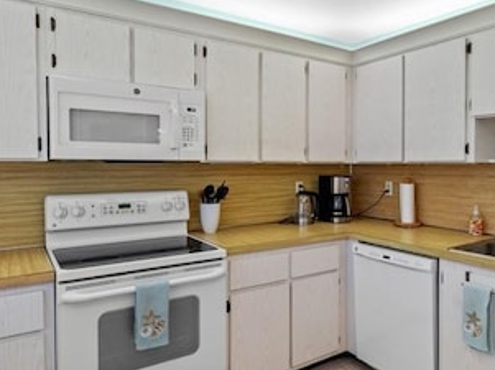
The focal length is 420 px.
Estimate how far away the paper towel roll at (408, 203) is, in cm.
299.8
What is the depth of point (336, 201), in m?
3.297
